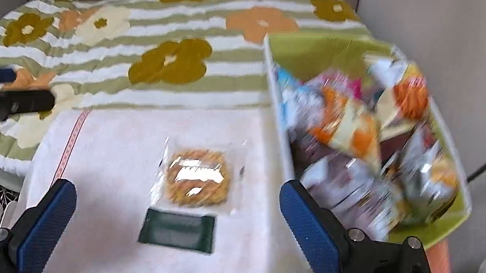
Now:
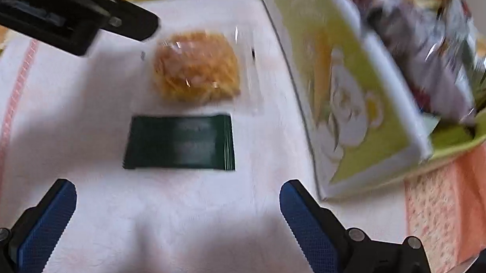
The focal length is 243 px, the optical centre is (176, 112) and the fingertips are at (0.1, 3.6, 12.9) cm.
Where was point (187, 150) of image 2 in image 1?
[181, 237]
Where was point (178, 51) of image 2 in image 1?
[184, 166]
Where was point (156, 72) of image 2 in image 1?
[167, 180]
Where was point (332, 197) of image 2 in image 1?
out of view
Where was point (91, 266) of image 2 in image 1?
out of view
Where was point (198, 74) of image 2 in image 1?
[196, 186]
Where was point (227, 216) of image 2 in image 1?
out of view
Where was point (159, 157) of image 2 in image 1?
[161, 238]
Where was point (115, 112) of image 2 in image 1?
[136, 202]
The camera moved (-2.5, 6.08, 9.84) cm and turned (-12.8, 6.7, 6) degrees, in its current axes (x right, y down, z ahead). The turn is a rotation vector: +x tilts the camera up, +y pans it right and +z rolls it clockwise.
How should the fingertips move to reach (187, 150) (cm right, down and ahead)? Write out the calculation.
In image 1: (181, 237)
Lens distortion: too large to triangulate
Depth ≈ 21.5 cm
Right of the camera = (x − centre x) × depth / focal length = (187 − 176) × 21.5 / 243 = 1.0 cm
Down from the camera = (y − centre y) × depth / focal length = (150 − 112) × 21.5 / 243 = 3.4 cm
From the fingertips = (right, down, depth) − fingertips = (1.0, 3.4, 21.5) − (0.1, 3.6, 12.9) = (0.9, -0.2, 8.6) cm
Would the fingertips close on that exact spot? no
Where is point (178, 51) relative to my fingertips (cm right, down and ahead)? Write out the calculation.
In image 1: (184, 166)
Lens distortion: small
With the camera's turn undone = (184, 166) rotated by (12.8, -6.7, -6) degrees = (158, 111)
Disparity in y = 111 − 51 = 60 px
Pixels from centre = 111 − 112 = -1 px
Depth = (focal length × move down − pixels from centre × move ahead) / disparity = (243 × 6.08 − (-1) × 9.84) / 60 = (1477.44 − (-9.84)) / 60 = 1487.28 / 60 = 24.8 cm
Right of the camera ≈ 0.2 cm
Down from the camera ≈ -6.4 cm
From the fingertips = (right, down, depth) − fingertips = (0.2, -6.4, 24.8) − (0.1, 3.6, 12.9) = (0.1, -10.0, 11.9) cm
Would the fingertips close on that exact spot? no
